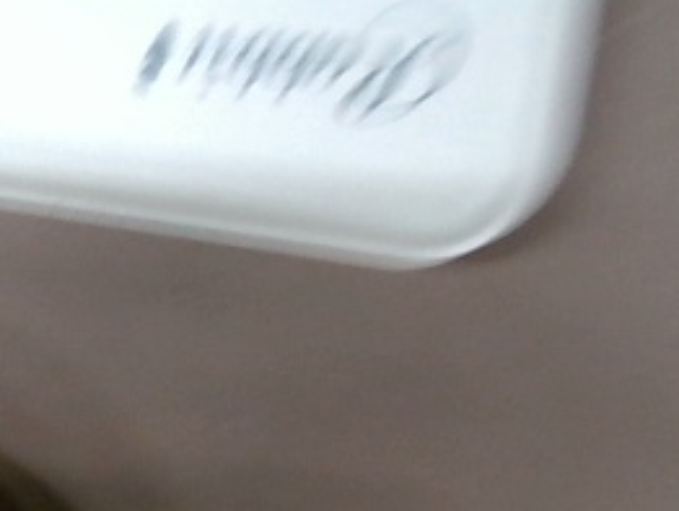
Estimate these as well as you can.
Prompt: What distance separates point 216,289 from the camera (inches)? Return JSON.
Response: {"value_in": 11.1}

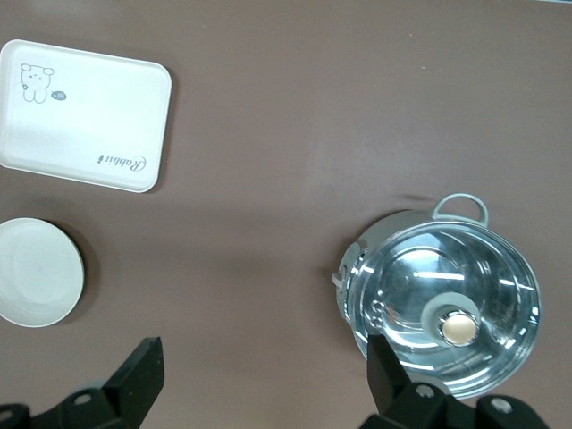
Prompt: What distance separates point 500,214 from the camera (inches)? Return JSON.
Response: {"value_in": 22.0}

